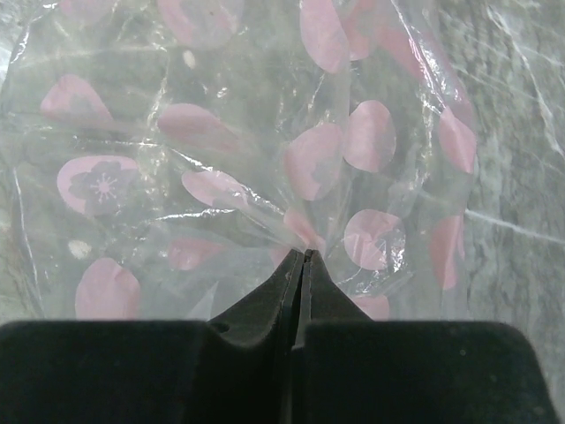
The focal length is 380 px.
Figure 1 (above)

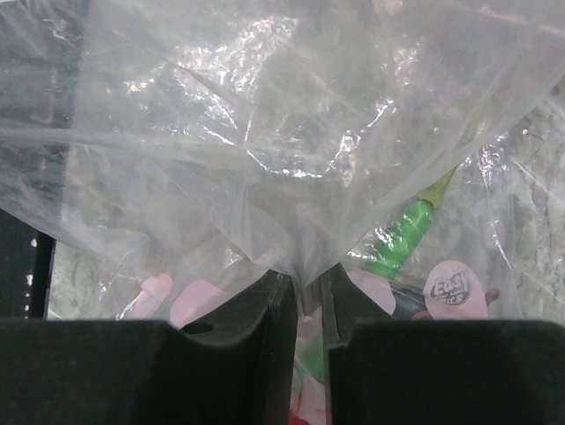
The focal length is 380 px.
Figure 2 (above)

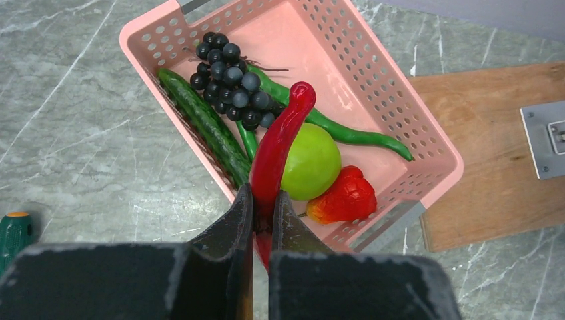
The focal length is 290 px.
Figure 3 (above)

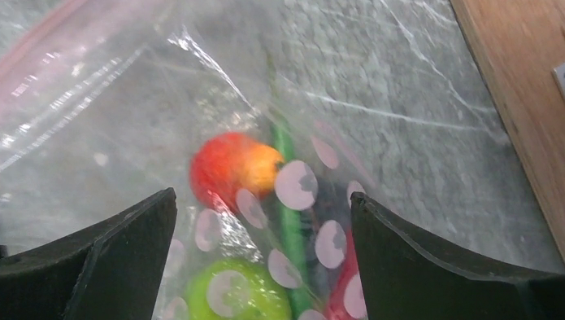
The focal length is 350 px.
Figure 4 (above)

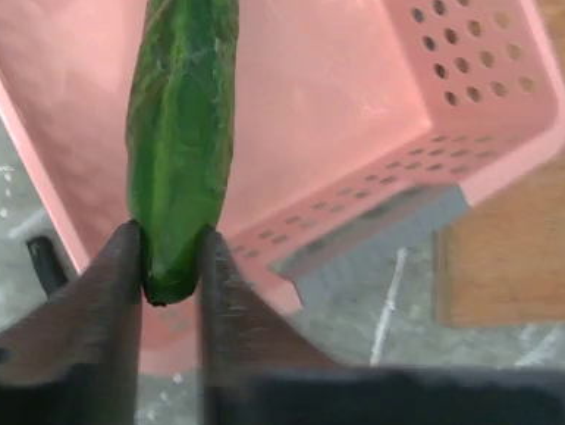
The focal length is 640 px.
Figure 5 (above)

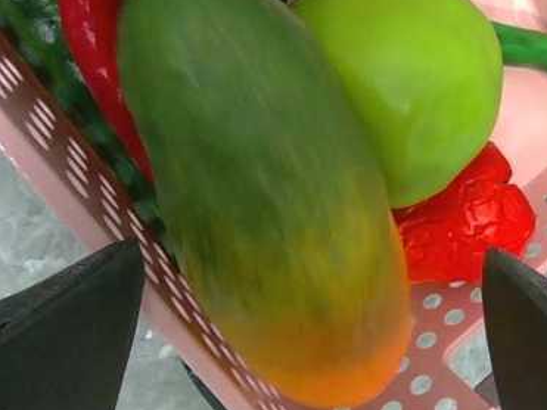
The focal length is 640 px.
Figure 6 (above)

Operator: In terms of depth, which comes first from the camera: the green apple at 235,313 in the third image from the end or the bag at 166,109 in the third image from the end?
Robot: green apple
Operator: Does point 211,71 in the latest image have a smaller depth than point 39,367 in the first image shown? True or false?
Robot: false
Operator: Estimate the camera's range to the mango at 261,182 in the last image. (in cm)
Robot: 13.7
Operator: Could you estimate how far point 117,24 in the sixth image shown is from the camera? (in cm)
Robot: 14.9
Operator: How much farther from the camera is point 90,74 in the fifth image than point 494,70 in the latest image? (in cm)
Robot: 8.2
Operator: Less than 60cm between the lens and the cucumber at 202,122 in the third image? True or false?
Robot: true
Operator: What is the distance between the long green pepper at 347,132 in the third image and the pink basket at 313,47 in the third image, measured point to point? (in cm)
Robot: 11.8
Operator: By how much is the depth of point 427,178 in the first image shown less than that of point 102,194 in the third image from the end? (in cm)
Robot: 5.8
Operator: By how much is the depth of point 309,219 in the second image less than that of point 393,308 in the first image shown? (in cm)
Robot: 3.0
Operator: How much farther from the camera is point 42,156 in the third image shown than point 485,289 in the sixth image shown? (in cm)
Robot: 16.3
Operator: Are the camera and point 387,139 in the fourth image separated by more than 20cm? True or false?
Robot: true
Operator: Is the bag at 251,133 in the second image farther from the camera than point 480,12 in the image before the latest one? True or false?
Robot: false
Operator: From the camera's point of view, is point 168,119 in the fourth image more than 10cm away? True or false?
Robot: true
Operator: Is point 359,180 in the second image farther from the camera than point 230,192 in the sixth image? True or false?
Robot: true
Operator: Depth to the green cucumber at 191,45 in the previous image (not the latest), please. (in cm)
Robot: 15.1
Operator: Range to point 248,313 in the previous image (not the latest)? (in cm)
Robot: 9.4
